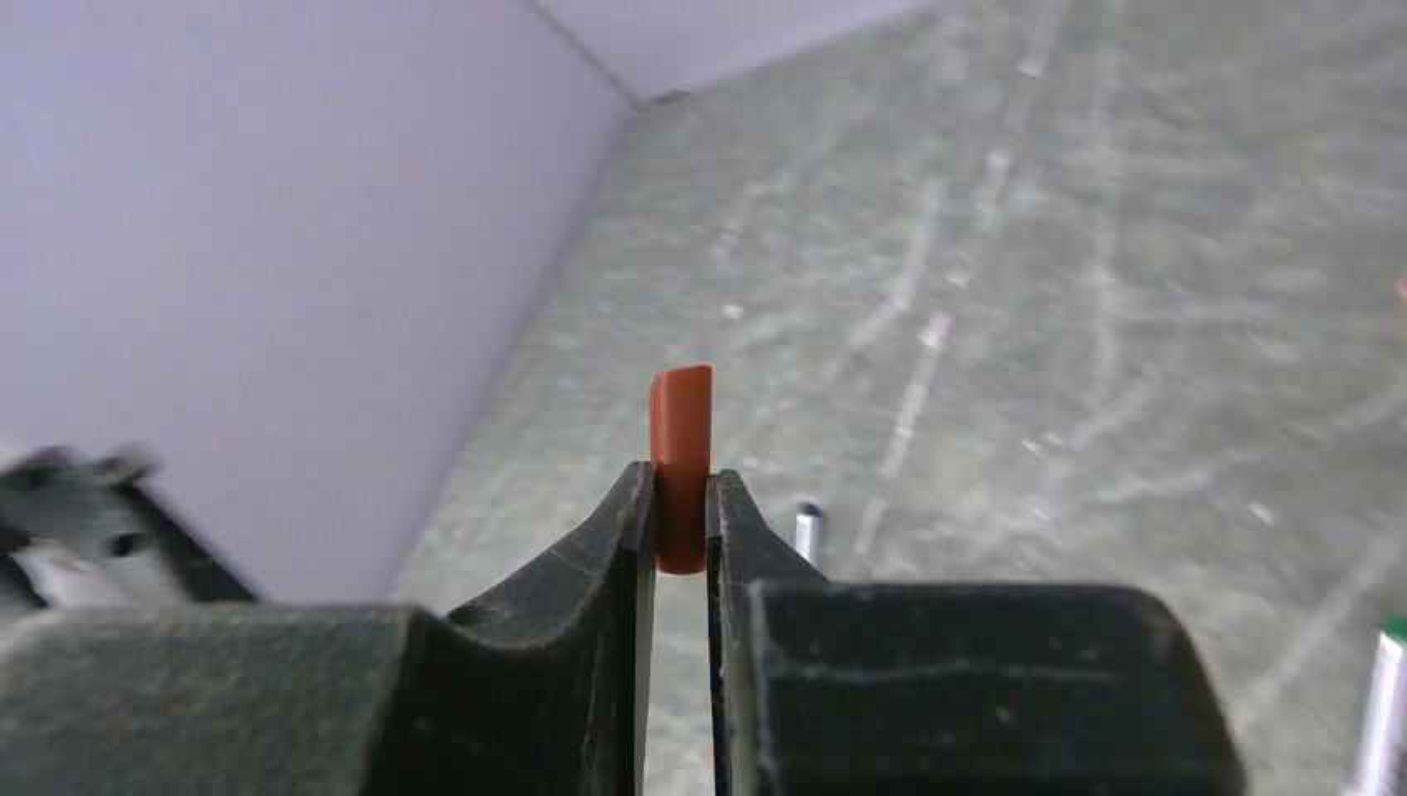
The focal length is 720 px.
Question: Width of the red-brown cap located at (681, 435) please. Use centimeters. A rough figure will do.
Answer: About 1 cm.

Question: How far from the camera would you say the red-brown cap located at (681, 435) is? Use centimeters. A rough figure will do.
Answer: Approximately 14 cm.

